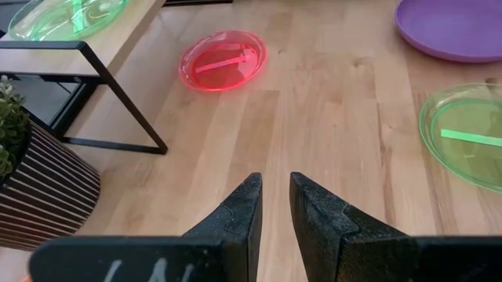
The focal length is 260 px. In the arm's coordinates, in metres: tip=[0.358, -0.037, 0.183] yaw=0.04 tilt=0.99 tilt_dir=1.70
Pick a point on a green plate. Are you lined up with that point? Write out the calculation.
Green plate: at (460, 113)
Spot straight below the gripper: (286, 268)
Offset right in the picture ~ 0.237 m
Offset up in the picture ~ 0.174 m
Picture right, in the arm's axes = (cos(yaw), sin(yaw)) = (cos(0.04), sin(0.04)) = (0.999, 0.040)
Picture up, in the arm's axes = (-sin(yaw), cos(yaw)) = (-0.040, 0.999)
Move = offset right * picture right + offset up * picture up = 0.237 * (0.999, 0.040) + 0.174 * (-0.040, 0.999) = (0.230, 0.183) m
Goal = tip + move = (0.358, -0.037) + (0.230, 0.183) = (0.588, 0.146) m
Distance to move = sqrt(0.230**2 + 0.183**2) = 0.294 m
Lined up (within 0.02 m)? 0.294 >= 0.02, so no
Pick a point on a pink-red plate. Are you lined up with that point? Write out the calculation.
Pink-red plate: at (222, 62)
Spot straight below the gripper: (286, 268)
Offset right in the picture ~ -0.089 m
Offset up in the picture ~ 0.337 m
Picture right, in the arm's axes = (cos(yaw), sin(yaw)) = (cos(0.04), sin(0.04)) = (0.999, 0.040)
Picture up, in the arm's axes = (-sin(yaw), cos(yaw)) = (-0.040, 0.999)
Move = offset right * picture right + offset up * picture up = -0.089 * (0.999, 0.040) + 0.337 * (-0.040, 0.999) = (-0.102, 0.333) m
Goal = tip + move = (0.358, -0.037) + (-0.102, 0.333) = (0.256, 0.296) m
Distance to move = sqrt((-0.102)**2 + 0.333**2) = 0.348 m
Lined up (within 0.02 m)? 0.348 >= 0.02, so no
